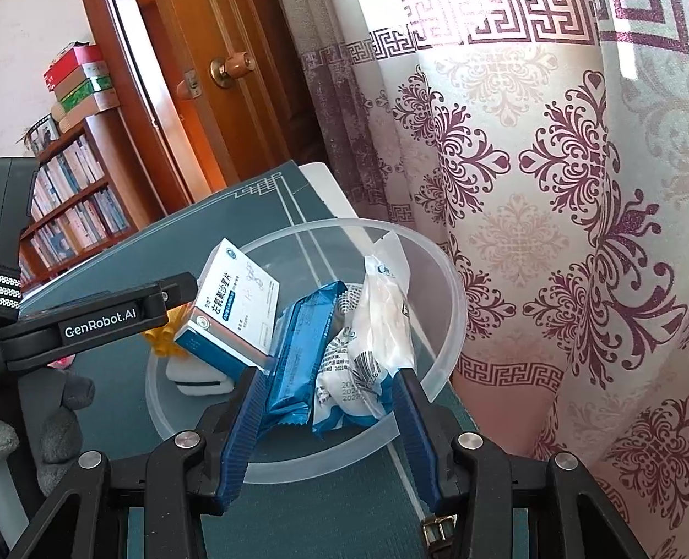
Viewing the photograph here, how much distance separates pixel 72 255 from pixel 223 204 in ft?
4.434

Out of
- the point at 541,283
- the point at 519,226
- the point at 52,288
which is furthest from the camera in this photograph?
the point at 52,288

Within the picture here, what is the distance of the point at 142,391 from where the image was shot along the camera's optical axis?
0.784 feet

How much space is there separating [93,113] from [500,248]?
4.662ft

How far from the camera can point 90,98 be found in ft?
2.922

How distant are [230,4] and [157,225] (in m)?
0.547

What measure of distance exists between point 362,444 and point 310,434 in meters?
0.054

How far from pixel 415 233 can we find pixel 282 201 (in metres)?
0.250

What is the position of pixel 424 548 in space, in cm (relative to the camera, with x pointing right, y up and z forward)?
(3.9, -12.3, 11.6)

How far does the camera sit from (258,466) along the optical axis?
0.443ft

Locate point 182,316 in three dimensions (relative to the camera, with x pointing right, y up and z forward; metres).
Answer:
(-0.103, -0.023, 0.198)

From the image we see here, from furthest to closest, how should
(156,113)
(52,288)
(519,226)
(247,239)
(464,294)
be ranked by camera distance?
1. (156,113)
2. (52,288)
3. (247,239)
4. (519,226)
5. (464,294)

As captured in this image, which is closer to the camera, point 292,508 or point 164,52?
point 292,508

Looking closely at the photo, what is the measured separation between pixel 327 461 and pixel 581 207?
0.887 ft

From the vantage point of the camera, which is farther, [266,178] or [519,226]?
[266,178]

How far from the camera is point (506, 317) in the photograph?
33.2cm

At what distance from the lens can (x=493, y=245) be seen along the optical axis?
289mm

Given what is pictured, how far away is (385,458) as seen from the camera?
16.1 cm

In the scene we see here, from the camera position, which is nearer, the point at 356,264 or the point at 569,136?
the point at 569,136

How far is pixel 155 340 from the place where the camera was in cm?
20.0

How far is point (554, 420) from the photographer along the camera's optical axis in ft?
0.565

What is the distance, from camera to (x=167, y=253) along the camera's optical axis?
1.417 feet

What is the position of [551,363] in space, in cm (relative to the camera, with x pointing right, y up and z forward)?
(25.3, -10.0, 34.9)
